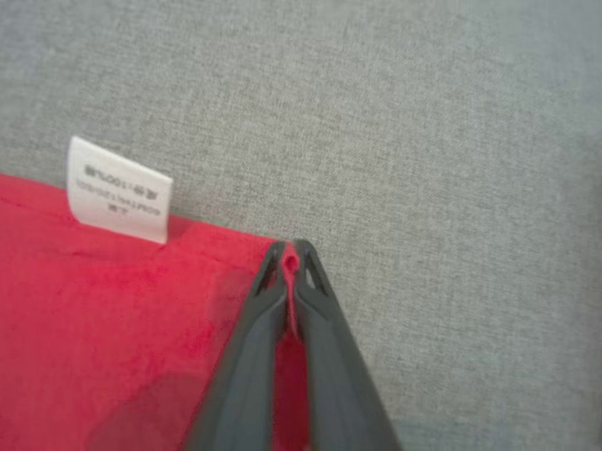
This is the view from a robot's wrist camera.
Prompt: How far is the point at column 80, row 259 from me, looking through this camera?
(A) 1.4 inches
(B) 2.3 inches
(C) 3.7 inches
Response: (C)

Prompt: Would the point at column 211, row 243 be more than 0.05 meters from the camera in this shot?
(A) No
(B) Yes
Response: (B)

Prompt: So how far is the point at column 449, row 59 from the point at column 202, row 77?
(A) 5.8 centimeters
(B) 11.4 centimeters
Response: (B)

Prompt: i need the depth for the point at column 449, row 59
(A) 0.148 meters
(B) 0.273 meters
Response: (A)

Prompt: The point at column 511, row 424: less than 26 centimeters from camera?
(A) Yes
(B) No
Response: (A)

